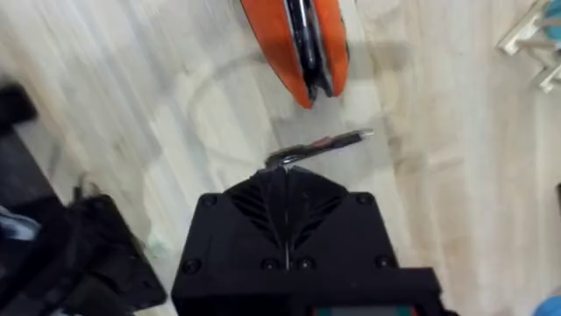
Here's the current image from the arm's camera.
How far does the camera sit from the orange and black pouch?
29.0 cm
